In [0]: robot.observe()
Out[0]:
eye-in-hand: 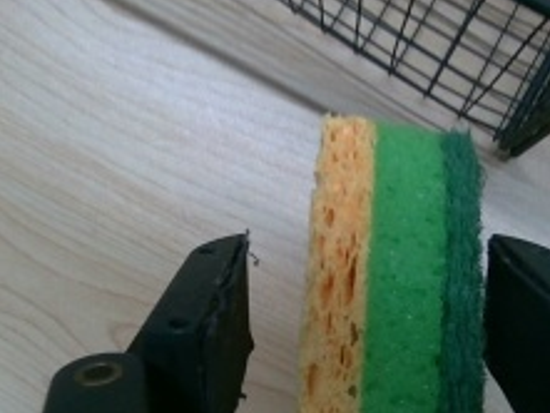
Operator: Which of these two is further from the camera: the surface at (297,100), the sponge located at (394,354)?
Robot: the surface at (297,100)
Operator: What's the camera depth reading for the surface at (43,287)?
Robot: 0.183 m
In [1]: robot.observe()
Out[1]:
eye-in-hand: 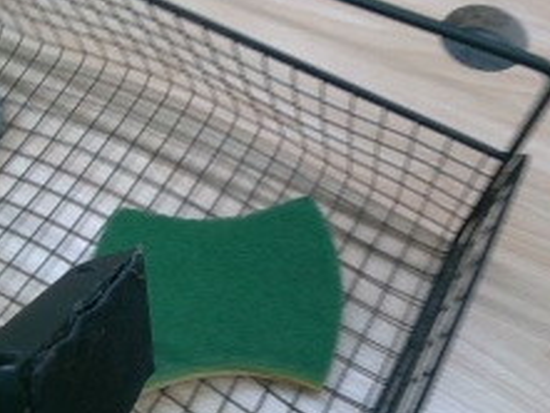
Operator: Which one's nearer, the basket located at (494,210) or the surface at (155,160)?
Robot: the basket located at (494,210)
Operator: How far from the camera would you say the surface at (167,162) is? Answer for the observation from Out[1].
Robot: 0.271 m
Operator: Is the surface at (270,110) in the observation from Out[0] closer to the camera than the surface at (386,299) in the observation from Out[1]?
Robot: yes
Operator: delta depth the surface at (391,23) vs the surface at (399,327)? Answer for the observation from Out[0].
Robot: 0.109 m
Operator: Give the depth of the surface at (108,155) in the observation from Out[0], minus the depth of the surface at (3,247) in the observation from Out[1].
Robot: -0.068 m
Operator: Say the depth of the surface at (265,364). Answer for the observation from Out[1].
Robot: 0.196 m
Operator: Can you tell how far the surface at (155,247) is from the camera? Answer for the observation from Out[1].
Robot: 0.221 m
